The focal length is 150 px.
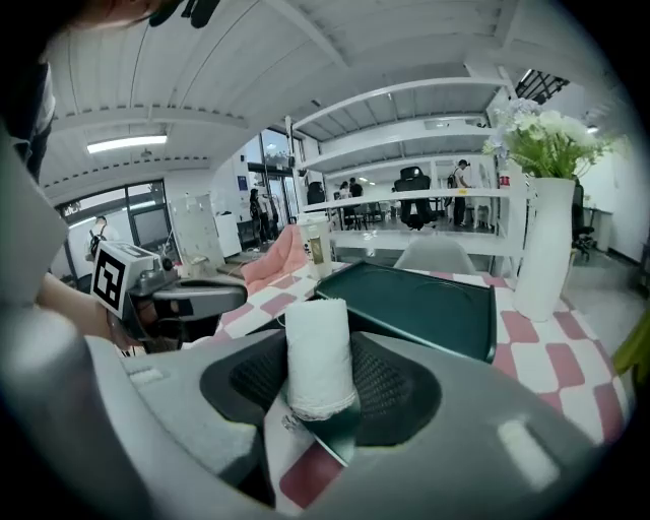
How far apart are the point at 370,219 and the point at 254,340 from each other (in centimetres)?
485.7

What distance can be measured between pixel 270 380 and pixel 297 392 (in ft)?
0.072

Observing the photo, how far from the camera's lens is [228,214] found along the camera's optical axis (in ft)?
11.235

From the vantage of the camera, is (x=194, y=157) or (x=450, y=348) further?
(x=194, y=157)

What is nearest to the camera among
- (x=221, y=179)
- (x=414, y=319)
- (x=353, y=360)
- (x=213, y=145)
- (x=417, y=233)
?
(x=353, y=360)

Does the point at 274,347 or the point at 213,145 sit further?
the point at 213,145

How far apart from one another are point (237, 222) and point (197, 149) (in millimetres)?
2077

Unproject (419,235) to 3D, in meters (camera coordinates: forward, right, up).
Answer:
(1.331, 0.945, 0.213)

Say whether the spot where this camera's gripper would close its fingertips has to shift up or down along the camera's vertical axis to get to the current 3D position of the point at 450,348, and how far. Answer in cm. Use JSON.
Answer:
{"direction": "down", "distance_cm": 3.3}

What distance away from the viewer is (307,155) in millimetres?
5689

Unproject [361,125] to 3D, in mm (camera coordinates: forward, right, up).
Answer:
(1322, 419, 1409)

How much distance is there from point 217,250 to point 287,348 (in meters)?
4.098

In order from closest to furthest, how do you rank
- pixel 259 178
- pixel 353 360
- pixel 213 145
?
pixel 353 360, pixel 213 145, pixel 259 178

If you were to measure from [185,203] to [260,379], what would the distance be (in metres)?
4.085

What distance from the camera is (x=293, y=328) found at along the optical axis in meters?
0.096

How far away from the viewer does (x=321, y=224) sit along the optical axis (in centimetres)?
39.4

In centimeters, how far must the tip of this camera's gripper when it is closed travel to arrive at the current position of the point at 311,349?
2.0

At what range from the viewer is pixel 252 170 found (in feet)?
13.620

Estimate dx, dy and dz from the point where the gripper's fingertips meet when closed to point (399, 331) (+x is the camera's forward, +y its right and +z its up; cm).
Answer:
(3.9, 9.1, -2.7)

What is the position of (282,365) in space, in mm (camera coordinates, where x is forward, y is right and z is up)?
(94, -27, -76)

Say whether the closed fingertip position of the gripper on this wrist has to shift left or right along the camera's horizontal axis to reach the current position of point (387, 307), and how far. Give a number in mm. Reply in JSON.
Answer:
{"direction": "right", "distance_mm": 93}

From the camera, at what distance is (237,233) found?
12.056 ft

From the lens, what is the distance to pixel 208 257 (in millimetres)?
3148

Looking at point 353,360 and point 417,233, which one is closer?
point 353,360

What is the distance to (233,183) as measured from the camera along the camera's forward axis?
12.245 ft

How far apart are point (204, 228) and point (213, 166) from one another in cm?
171.0

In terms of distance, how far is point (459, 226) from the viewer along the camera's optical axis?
2.738 meters
